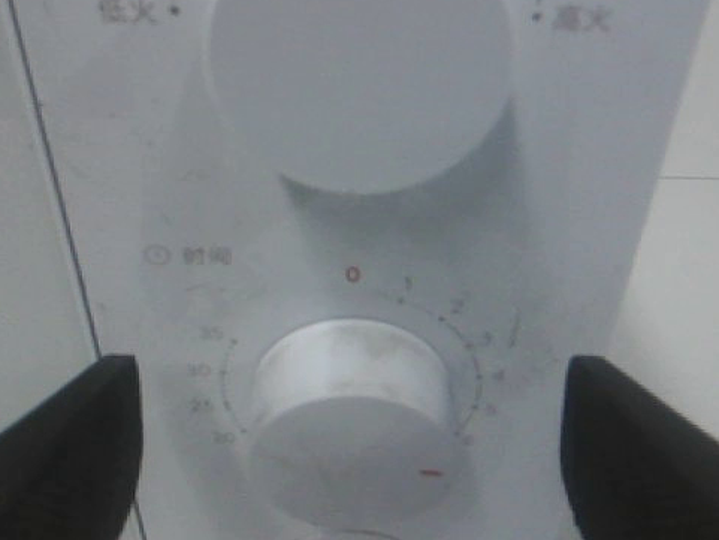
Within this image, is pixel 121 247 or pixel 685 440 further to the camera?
pixel 121 247

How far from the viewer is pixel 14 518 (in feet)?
0.250

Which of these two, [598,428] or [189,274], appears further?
[189,274]

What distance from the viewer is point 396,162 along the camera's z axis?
0.100 meters

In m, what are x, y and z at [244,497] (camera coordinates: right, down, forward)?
(-0.025, 0.049, 0.168)

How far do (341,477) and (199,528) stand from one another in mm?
58

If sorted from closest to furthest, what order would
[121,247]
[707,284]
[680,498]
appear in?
[680,498] → [121,247] → [707,284]

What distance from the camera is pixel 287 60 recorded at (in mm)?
92

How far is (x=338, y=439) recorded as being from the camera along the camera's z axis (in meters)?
0.129

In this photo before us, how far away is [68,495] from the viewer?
90 mm

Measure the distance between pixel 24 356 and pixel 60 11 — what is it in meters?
0.094

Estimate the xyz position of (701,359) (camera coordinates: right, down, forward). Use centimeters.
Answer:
(13.8, 3.6, 30.8)

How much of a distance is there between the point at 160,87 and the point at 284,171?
0.084 feet

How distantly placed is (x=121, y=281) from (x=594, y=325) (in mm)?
87

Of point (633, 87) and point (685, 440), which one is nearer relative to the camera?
point (685, 440)

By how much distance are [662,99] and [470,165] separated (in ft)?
0.103

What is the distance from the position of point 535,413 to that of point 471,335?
27 millimetres

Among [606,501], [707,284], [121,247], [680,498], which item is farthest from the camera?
[707,284]

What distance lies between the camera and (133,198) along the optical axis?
0.122 metres

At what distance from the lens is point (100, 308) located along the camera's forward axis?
0.447ft

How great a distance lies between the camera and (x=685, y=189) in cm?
41.7

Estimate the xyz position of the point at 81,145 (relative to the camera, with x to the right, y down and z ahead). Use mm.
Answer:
(-44, -19, 116)

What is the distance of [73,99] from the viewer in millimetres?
112
